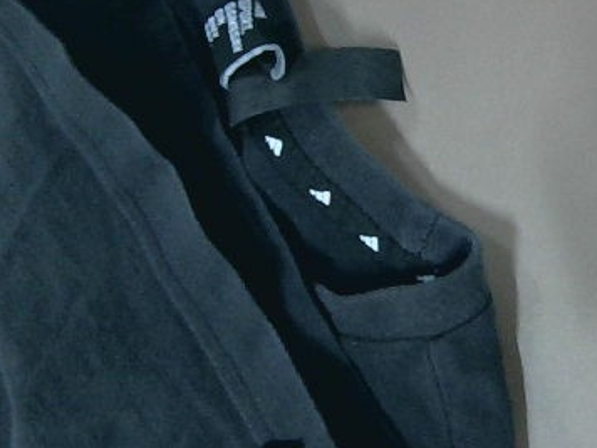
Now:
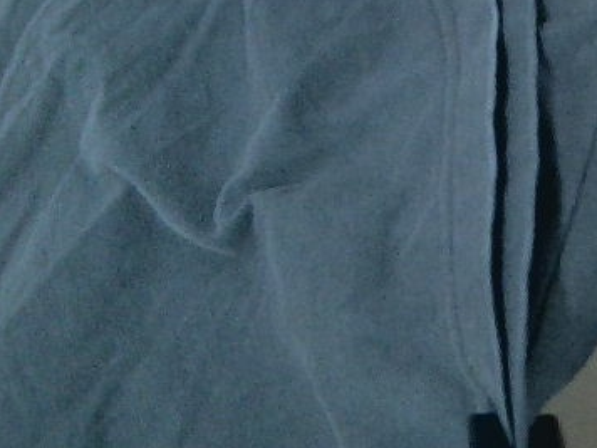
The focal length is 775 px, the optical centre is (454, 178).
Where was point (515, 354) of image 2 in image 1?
out of view
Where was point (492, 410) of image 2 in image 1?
out of view
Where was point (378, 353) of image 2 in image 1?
out of view
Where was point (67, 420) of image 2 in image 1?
out of view
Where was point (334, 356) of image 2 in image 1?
out of view
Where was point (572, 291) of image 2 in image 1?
out of view
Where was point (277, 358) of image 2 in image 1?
out of view
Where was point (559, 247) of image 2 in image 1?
out of view
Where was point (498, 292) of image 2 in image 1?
out of view
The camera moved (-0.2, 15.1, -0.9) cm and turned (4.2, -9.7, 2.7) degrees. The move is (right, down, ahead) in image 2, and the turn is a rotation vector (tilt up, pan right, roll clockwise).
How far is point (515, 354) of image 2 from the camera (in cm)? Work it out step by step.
In image 1: out of view, so can't triangulate
Depth ≈ 16.2 cm
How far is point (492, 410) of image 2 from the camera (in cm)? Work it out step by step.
In image 1: out of view, so can't triangulate
Depth ≈ 15.0 cm
